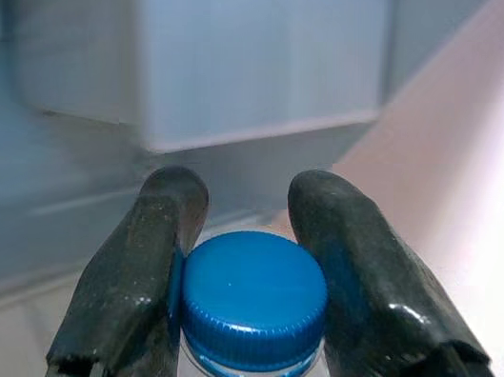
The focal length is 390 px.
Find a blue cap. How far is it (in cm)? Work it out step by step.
Pixel: (253, 293)
Edge pixels: (182, 301), (326, 301)
Span in pixels = 326 − 182 = 144 px
Physical span ≈ 2.5 cm
Depth = focal length × physical span ÷ span in pixels = 390 × 2.5 ÷ 144 = 6.8 cm
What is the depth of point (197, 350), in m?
0.064
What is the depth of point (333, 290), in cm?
6.9
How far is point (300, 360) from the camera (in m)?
0.063
